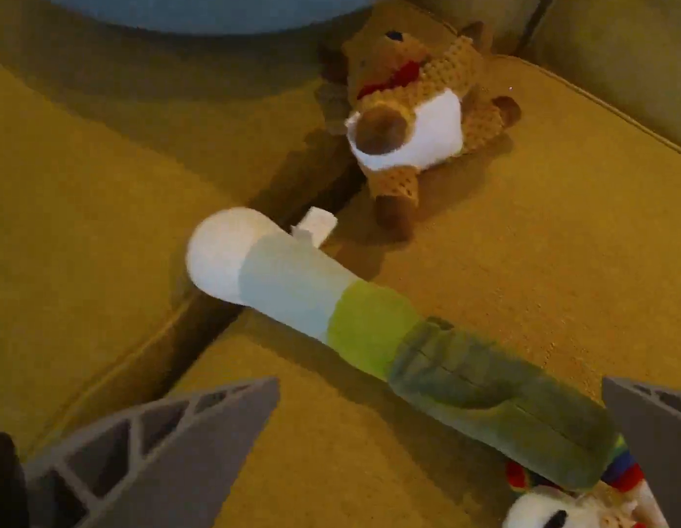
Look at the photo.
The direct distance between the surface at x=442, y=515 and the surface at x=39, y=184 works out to 29.8 centimeters.
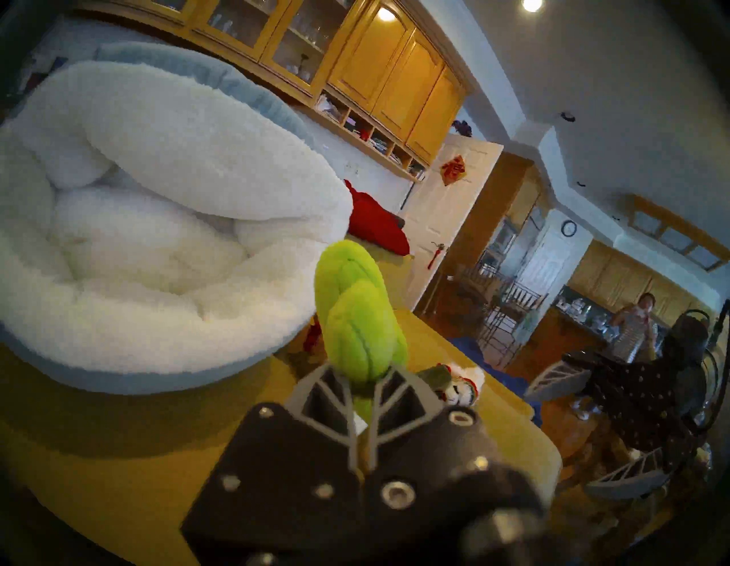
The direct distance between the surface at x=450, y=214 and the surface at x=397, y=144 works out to 90.1 centimeters.
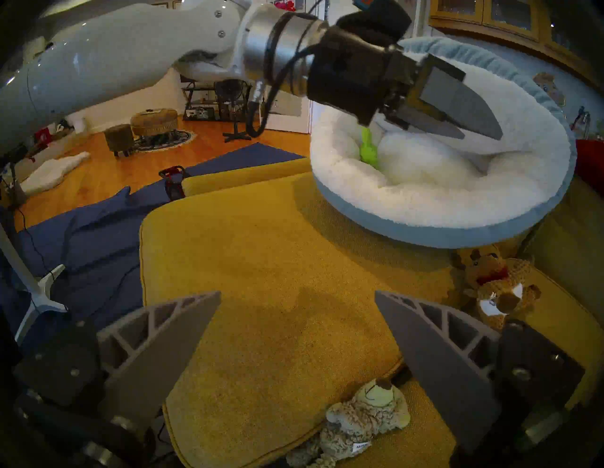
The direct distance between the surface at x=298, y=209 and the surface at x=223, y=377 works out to 35.8 centimeters.
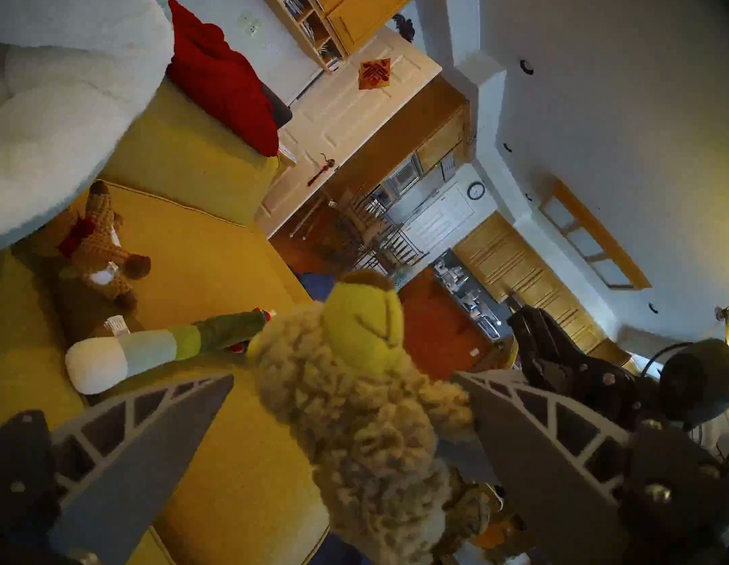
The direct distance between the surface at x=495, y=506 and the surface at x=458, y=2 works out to 323.6 centimeters.
